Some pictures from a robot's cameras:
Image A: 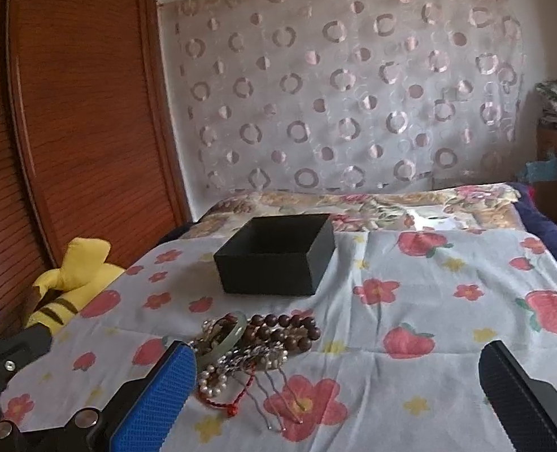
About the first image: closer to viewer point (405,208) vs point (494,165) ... point (405,208)
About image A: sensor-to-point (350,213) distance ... 1.43 meters
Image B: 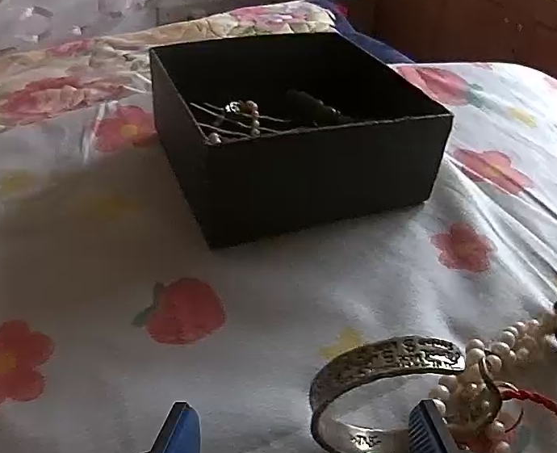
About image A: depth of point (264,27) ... 2.03 meters
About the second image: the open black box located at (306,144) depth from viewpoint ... 0.21 meters
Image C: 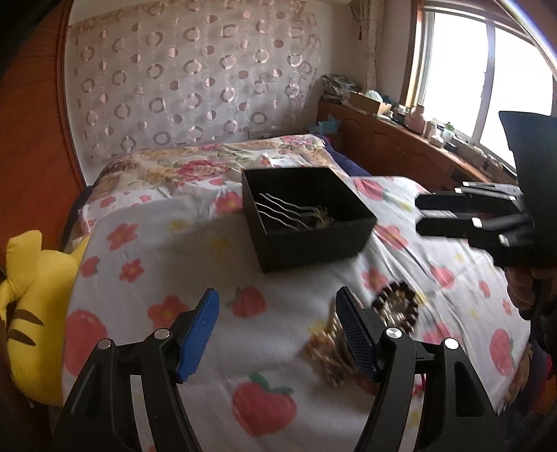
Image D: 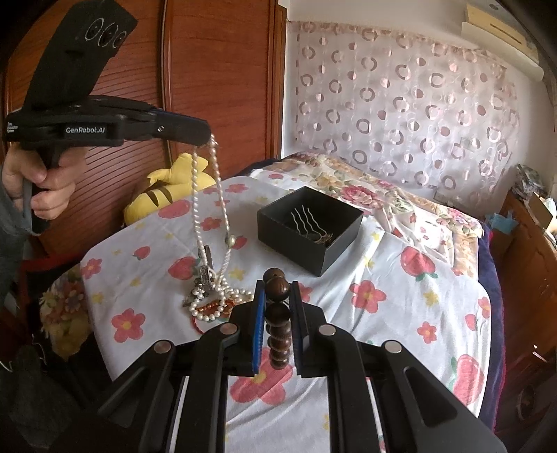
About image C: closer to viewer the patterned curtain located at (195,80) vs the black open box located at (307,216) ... the black open box
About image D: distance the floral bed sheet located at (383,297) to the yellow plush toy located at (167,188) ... 0.76 meters
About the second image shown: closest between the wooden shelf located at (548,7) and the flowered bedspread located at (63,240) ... the flowered bedspread
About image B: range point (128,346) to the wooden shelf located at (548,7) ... 1.57 meters
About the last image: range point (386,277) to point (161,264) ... 0.36 meters
